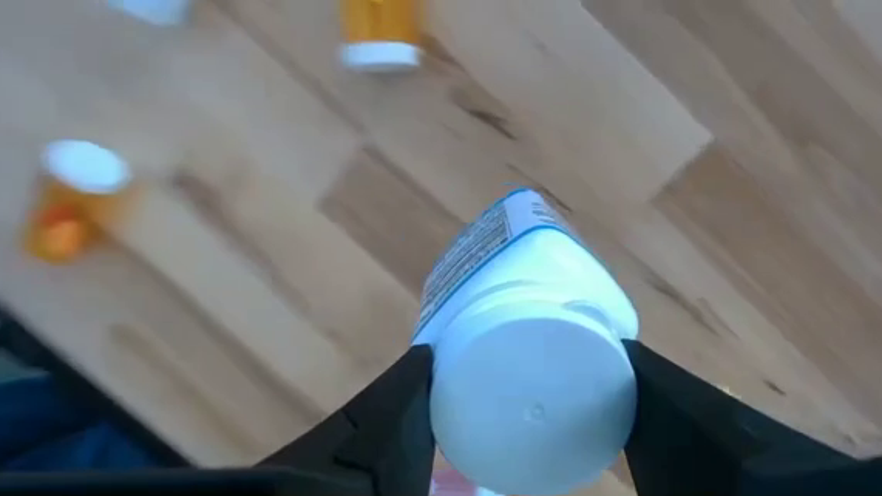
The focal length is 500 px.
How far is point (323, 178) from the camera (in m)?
0.222
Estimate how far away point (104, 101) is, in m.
0.230
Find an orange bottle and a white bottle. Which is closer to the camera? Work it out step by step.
Orange bottle: pixel (84, 170), depth ~ 22.5 cm
White bottle: pixel (529, 315), depth ~ 8.6 cm
Comparison: 8.6 < 22.5
Closer: white bottle
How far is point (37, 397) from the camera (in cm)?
29.6
